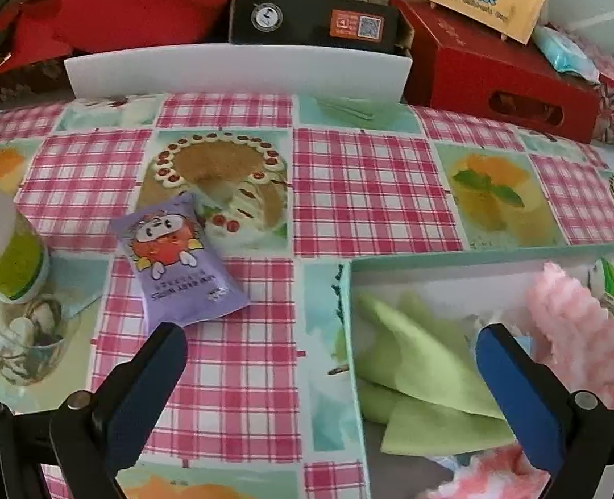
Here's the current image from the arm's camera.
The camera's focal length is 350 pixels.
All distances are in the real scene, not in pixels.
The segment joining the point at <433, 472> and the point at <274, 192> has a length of 8.3 inches.
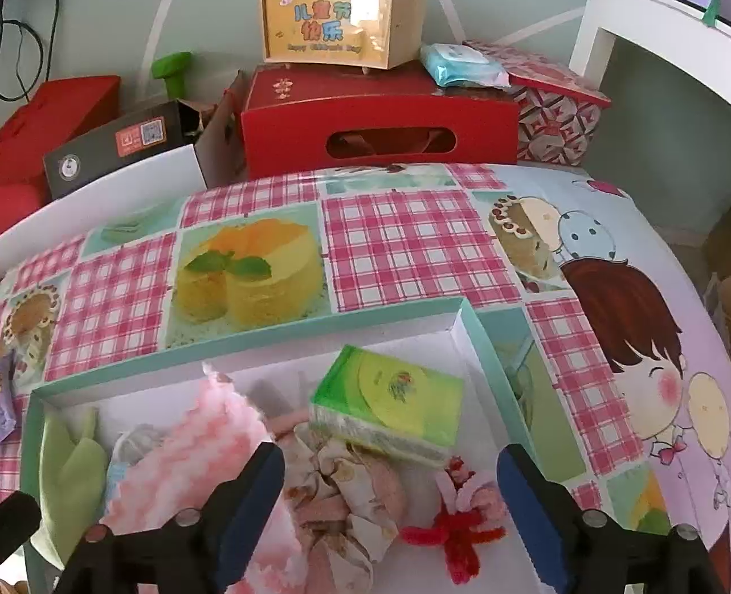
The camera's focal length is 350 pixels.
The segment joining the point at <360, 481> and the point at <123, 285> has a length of 9.3 inches.
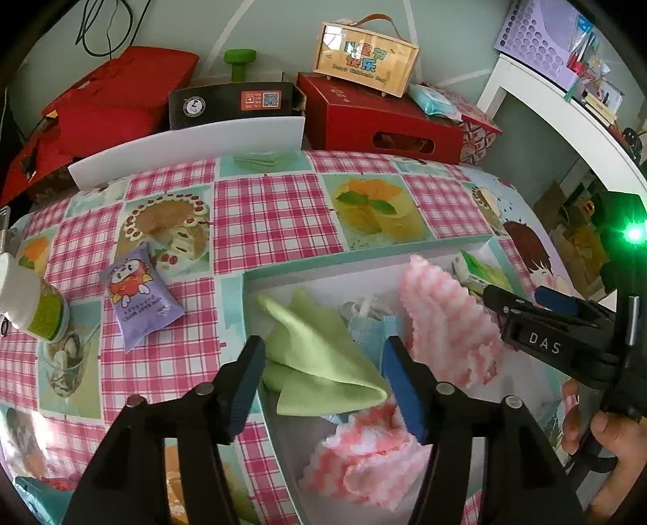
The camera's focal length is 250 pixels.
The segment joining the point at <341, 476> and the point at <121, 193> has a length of 14.8 inches.
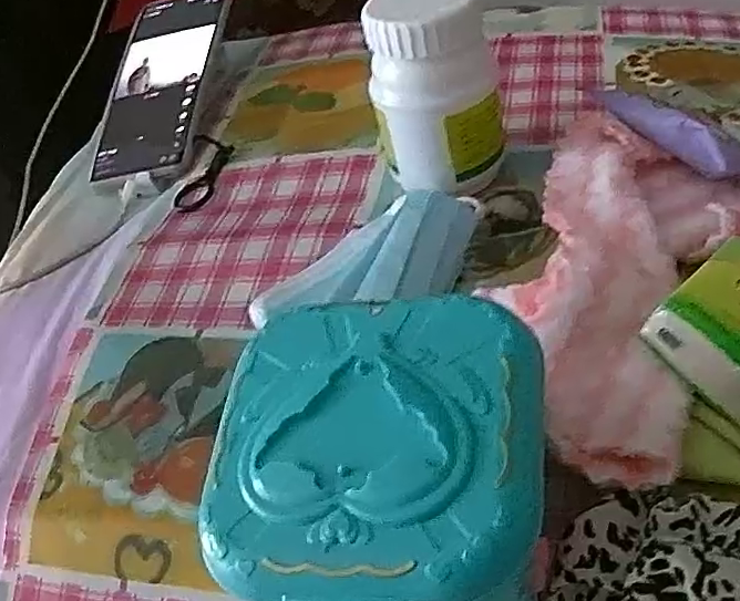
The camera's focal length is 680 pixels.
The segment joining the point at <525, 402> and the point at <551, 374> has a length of 2.6 inches.
